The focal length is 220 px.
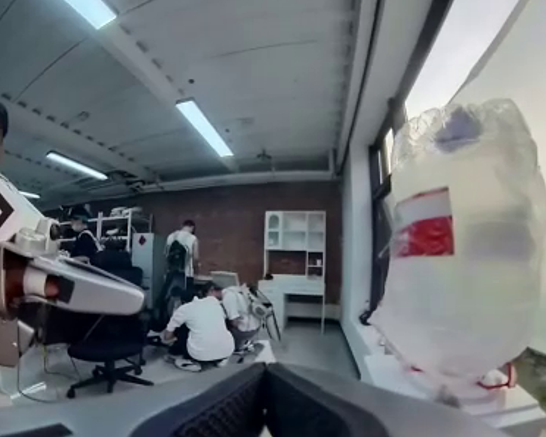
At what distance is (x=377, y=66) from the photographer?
158.2 centimetres

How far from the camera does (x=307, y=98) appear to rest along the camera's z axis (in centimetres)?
244.8

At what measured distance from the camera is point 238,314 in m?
2.090

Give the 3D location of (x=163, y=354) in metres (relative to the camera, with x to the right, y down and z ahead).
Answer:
(-1.176, 1.407, 1.920)

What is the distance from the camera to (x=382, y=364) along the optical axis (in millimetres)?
388

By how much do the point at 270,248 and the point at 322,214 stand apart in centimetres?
101.1

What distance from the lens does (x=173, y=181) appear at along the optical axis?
3.997 meters

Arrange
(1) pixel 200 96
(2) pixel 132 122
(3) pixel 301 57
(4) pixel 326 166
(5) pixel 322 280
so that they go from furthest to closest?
1. (4) pixel 326 166
2. (5) pixel 322 280
3. (2) pixel 132 122
4. (1) pixel 200 96
5. (3) pixel 301 57

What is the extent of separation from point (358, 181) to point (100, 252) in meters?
2.933

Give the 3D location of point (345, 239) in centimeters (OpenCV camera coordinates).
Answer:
(108.3, 30.2, 319.3)

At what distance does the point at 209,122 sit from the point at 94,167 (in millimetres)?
3034

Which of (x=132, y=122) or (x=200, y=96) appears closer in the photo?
(x=200, y=96)

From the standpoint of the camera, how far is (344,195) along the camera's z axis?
11.104 feet

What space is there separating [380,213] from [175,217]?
3.543 metres

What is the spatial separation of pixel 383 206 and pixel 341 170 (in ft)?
4.534

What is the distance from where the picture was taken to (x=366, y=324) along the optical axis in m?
2.102

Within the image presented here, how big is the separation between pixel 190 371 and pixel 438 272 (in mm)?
2137

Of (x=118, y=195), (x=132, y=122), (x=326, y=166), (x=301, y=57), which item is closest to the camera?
(x=301, y=57)

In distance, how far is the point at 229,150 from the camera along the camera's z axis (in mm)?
3062

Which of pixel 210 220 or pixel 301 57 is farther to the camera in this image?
pixel 210 220

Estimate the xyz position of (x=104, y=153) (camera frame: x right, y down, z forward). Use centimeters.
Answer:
(-288.9, -122.4, 330.4)

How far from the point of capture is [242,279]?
12.030 ft

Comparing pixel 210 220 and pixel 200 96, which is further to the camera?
pixel 210 220
